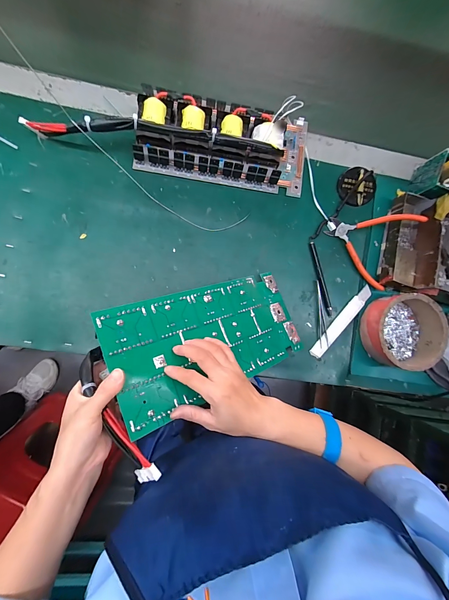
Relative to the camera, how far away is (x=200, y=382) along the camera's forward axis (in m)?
0.280

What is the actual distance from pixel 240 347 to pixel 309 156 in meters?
0.361

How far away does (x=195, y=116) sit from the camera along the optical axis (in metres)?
0.402

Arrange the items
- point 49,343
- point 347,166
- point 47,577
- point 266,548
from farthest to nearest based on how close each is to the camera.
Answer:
point 347,166 > point 49,343 > point 47,577 > point 266,548

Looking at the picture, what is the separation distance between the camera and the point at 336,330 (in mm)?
456

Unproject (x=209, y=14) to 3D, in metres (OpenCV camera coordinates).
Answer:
(-0.026, -0.517, 0.475)

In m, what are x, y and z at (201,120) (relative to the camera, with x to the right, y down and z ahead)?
(-0.035, -0.278, 0.408)

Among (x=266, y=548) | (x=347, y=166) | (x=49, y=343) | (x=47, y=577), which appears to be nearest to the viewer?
(x=266, y=548)

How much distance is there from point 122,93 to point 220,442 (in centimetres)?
55.0

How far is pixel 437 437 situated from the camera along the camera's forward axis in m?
0.595

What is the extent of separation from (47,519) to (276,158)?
1.757ft

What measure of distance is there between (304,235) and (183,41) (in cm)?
41.3

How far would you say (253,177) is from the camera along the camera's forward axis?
440 mm

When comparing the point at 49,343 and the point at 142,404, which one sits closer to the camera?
the point at 142,404

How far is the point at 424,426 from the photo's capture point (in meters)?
0.620

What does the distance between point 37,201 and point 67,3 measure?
0.341 meters

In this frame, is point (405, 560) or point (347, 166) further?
point (347, 166)

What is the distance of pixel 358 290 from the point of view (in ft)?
1.532

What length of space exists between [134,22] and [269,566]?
29.65 inches

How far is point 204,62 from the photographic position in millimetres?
474

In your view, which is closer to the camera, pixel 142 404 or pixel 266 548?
pixel 266 548

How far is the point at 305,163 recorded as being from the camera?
0.465m

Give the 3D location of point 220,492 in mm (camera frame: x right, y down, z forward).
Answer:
(-3, 158, 215)
